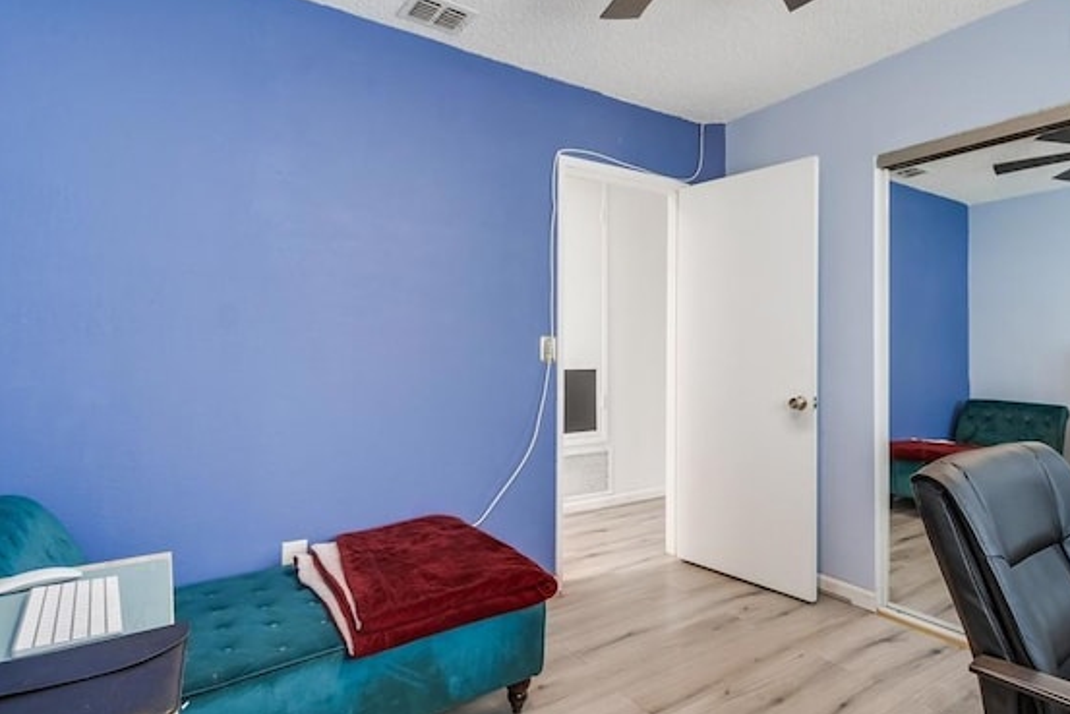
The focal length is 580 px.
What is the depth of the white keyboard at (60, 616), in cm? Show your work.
Endpoints: (18, 624), (121, 604)
Physical size ~ 18.3 cm
Size in pixels = sqrt((121 - 18)**2 + (624 - 604)**2) = 105 px
Distance = focal length * physical size / size in pixels = 580 * 18.3 / 105 = 101.1 cm
